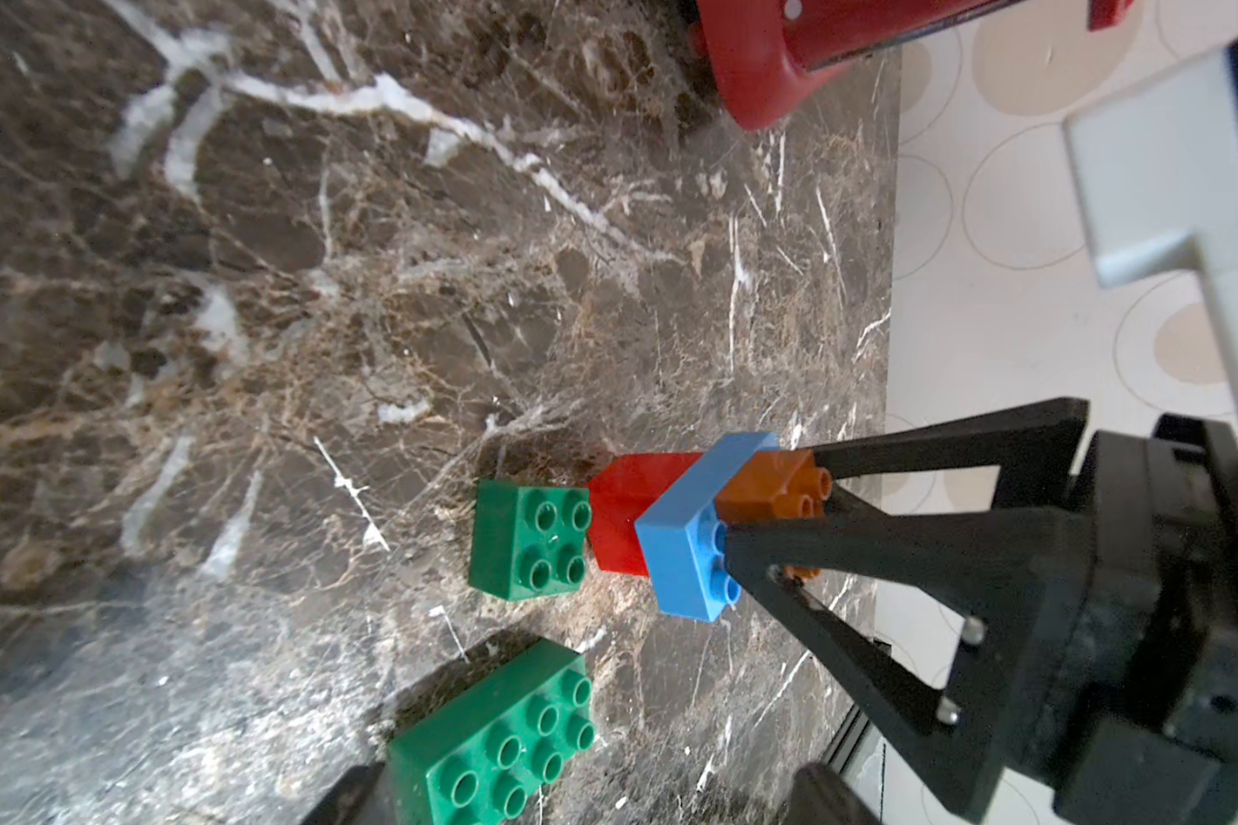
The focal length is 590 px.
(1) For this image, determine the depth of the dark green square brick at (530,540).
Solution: approx. 0.174 m
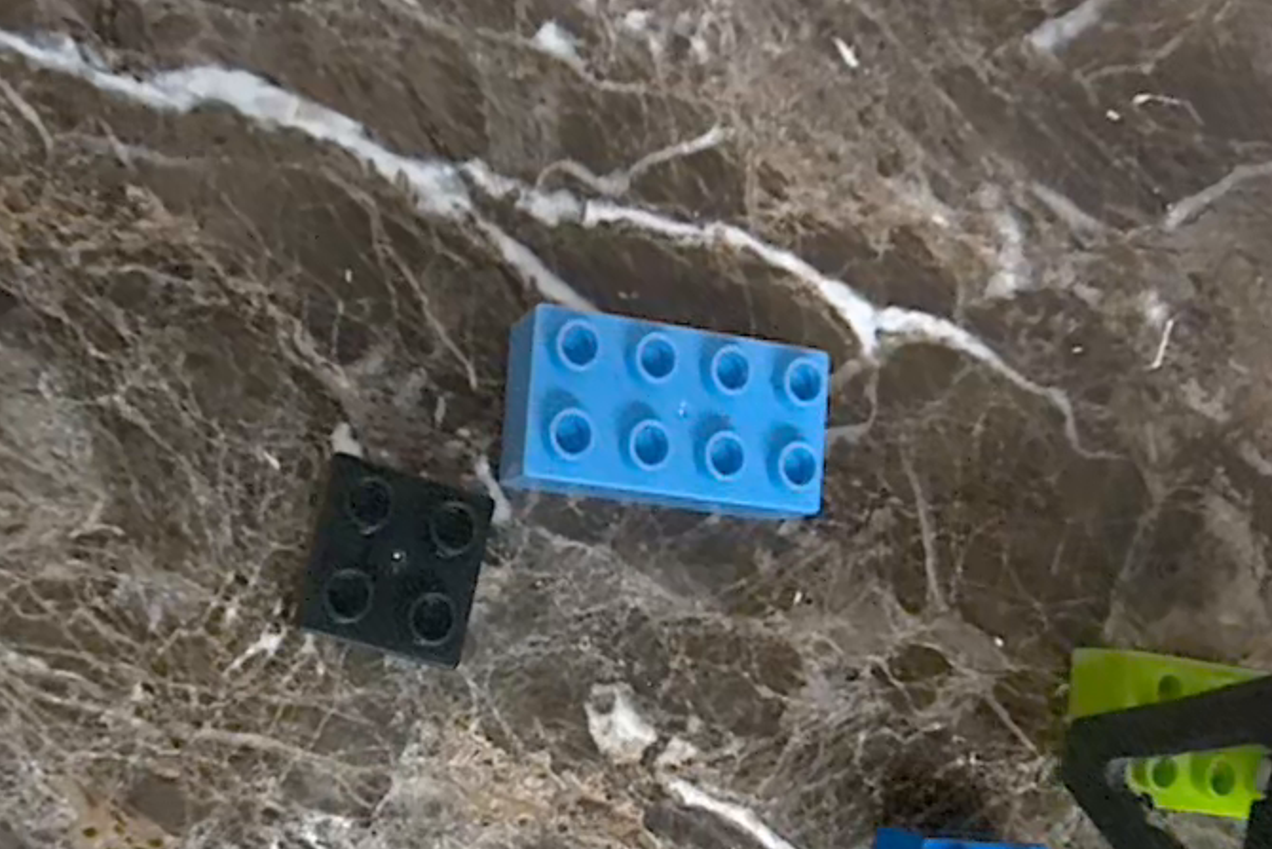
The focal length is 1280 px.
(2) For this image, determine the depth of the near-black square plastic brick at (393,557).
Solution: approx. 0.235 m
